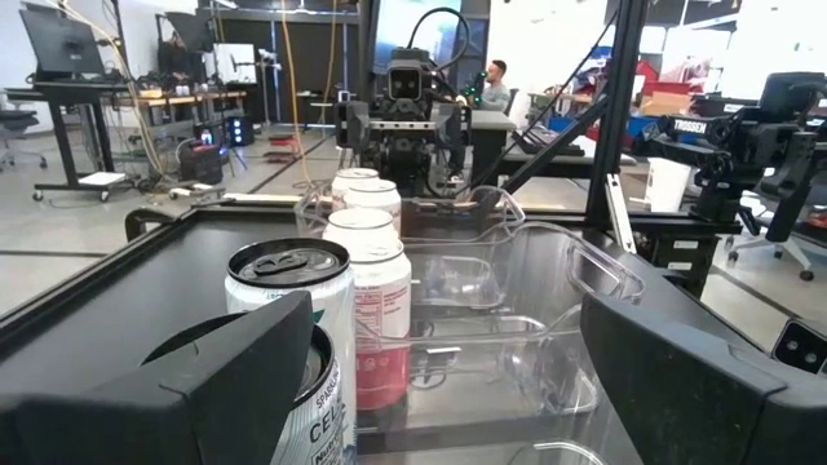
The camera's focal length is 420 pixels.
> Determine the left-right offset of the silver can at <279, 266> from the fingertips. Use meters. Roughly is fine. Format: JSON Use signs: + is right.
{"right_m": -0.07}
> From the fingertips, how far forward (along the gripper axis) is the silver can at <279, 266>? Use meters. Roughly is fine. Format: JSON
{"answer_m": 0.08}
